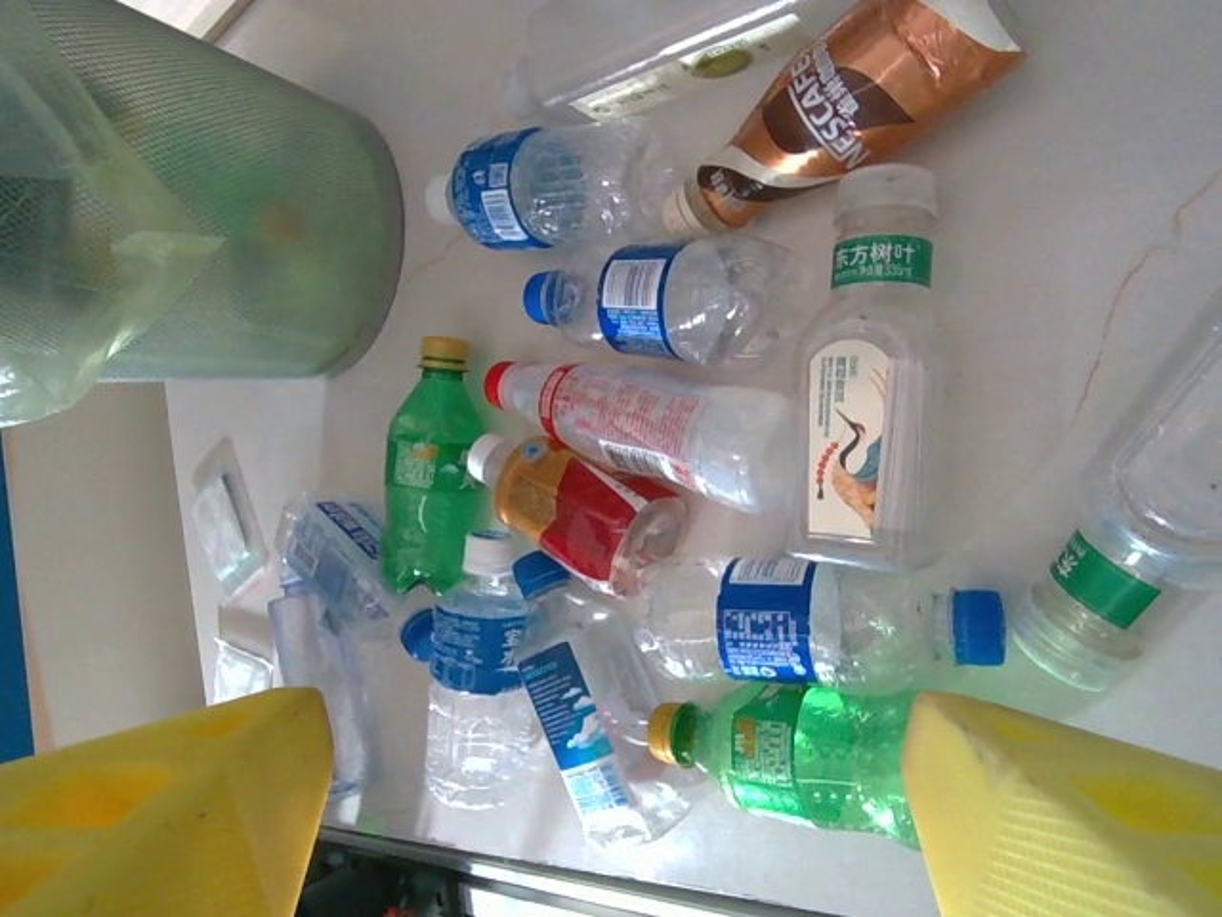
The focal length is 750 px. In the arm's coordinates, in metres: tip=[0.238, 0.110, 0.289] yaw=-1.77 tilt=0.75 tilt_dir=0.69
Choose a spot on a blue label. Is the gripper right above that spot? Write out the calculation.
Blue label: at (766, 593)
Spot straight below the gripper: (995, 527)
Offset right in the image ~ -0.081 m
Offset up in the image ~ -0.030 m
Image right, in the arm's axes = (cos(yaw), sin(yaw)) = (cos(-1.77), sin(-1.77)) = (-0.198, -0.980)
Image up, in the arm's axes = (-sin(yaw), cos(yaw)) = (0.980, -0.198)
Move = offset right * image right + offset up * image up = -0.081 * (-0.198, -0.980) + (-0.030) * (0.980, -0.198) = (-0.013, 0.085) m
Goal = tip + move = (0.238, 0.110) + (-0.013, 0.085) = (0.225, 0.195) m
Distance to move = sqrt((-0.013)**2 + 0.085**2) = 0.086 m
Lined up (within 0.02 m)? 0.086 >= 0.02, so no
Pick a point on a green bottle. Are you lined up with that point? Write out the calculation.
Green bottle: at (804, 753)
Spot straight below the gripper: (995, 527)
Offset right in the image ~ -0.062 m
Offset up in the image ~ -0.095 m
Image right, in the arm's axes = (cos(yaw), sin(yaw)) = (cos(-1.77), sin(-1.77)) = (-0.198, -0.980)
Image up, in the arm's axes = (-sin(yaw), cos(yaw)) = (0.980, -0.198)
Move = offset right * image right + offset up * image up = -0.062 * (-0.198, -0.980) + (-0.095) * (0.980, -0.198) = (-0.081, 0.080) m
Goal = tip + move = (0.238, 0.110) + (-0.081, 0.080) = (0.157, 0.190) m
Distance to move = sqrt((-0.081)**2 + 0.080**2) = 0.114 m
Lined up (within 0.02 m)? 0.114 >= 0.02, so no
